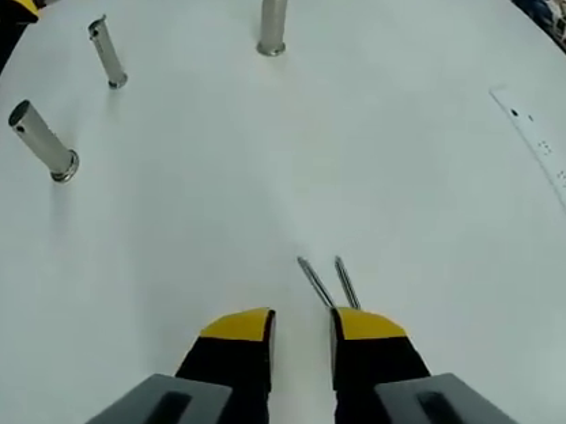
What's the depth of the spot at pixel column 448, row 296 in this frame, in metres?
0.153 meters

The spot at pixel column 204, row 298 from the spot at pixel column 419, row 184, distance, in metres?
0.154 meters

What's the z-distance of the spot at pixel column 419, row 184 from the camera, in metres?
0.182 meters

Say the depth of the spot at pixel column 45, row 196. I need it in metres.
0.155 meters

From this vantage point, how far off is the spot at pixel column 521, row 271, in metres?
0.161 meters

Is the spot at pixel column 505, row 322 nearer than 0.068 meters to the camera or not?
no

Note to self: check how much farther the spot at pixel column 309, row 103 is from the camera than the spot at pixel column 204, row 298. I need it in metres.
0.058 meters

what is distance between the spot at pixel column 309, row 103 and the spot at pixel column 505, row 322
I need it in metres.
0.217 meters

